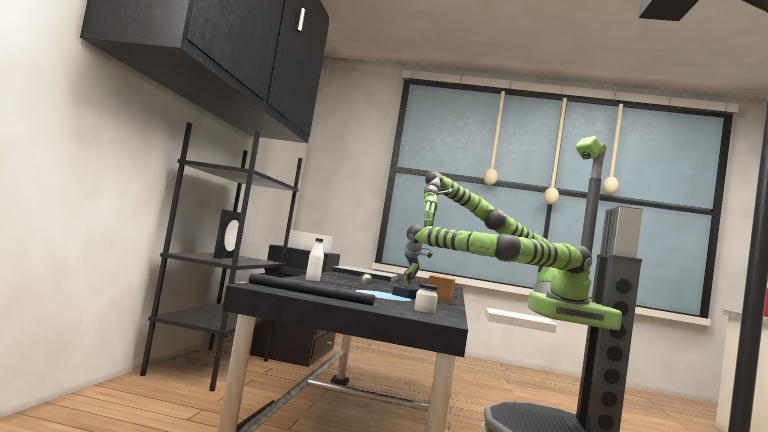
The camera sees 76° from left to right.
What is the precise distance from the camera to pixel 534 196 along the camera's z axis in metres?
4.683

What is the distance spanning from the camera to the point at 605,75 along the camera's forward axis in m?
4.549

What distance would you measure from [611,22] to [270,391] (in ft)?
11.288

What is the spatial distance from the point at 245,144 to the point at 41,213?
1837 millimetres

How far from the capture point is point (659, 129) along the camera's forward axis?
456.4cm

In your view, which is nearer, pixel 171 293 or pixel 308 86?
pixel 171 293

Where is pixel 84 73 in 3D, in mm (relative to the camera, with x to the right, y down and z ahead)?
(-1308, -622, 2148)

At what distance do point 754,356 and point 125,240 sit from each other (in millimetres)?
2829

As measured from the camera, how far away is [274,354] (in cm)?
349.9

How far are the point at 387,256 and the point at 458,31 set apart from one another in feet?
7.085

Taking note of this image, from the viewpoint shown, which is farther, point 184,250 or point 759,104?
point 759,104

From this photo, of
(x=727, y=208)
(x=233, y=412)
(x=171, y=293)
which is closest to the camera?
(x=233, y=412)

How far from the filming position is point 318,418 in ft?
8.309

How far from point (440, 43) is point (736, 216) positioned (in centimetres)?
313.2

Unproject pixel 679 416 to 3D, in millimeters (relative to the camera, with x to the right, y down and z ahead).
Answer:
(2252, 1528, 3747)

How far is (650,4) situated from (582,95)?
2.835m

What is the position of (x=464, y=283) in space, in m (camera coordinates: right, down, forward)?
(0.768, 0.644, 4.693)

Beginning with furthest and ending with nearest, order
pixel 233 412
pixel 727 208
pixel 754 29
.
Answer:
1. pixel 727 208
2. pixel 754 29
3. pixel 233 412

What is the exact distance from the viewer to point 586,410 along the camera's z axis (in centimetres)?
215.1

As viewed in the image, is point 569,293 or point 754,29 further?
point 754,29

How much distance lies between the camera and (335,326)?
144.7 centimetres

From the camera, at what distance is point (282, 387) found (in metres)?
2.931

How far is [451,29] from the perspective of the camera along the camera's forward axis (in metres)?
4.120
